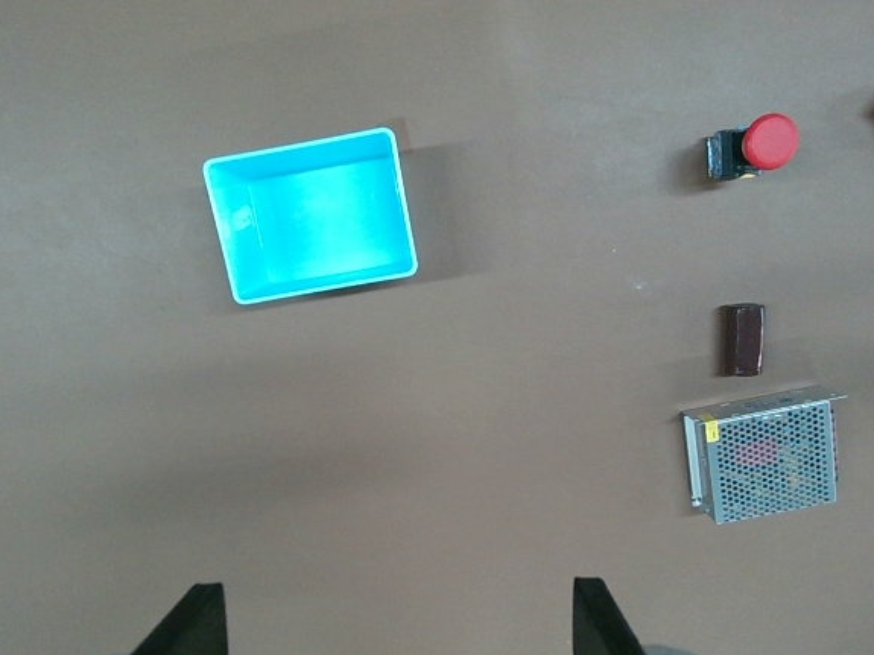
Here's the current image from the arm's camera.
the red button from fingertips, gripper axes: 25.0 centimeters to the right, 20.4 centimeters up and 27.9 centimeters forward.
